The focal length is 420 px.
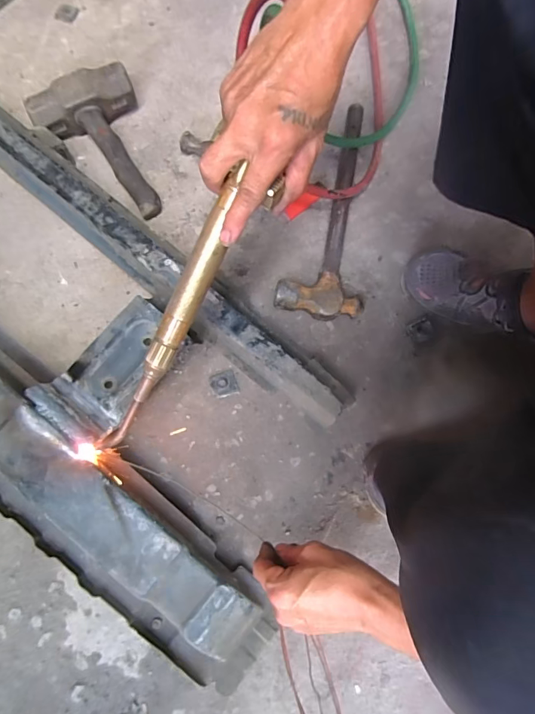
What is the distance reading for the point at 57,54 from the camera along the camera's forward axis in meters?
0.741

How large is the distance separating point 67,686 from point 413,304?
65.7 centimetres

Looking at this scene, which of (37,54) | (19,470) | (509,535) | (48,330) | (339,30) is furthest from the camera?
(37,54)

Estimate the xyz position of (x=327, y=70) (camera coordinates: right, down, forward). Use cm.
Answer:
(4.2, -19.8, 31.3)

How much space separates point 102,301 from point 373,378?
39.9cm

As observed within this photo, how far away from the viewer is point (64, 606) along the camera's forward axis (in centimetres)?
47.9

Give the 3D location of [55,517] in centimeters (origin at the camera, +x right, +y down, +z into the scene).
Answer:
(-22.4, 17.2, 42.2)

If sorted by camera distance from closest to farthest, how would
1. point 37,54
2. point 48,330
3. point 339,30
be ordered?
point 339,30, point 48,330, point 37,54

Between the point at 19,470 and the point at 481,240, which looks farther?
the point at 481,240

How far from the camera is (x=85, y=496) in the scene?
42.8cm

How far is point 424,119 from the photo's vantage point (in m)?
0.711

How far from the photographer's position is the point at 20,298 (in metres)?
0.604

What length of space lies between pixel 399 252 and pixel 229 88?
0.393 meters

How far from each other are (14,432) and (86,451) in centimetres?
7.9

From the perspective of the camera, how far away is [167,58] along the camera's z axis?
2.444ft

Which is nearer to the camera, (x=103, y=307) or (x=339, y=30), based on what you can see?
(x=339, y=30)

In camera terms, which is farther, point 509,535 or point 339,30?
point 339,30

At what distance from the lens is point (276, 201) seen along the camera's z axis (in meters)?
0.365

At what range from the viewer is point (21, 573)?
0.488 meters

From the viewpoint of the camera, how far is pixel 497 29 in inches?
12.31

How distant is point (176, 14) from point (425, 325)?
0.693 metres

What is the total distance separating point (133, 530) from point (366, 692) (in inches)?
11.96

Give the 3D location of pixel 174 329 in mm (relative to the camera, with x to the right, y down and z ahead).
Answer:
(-87, -22, 389)
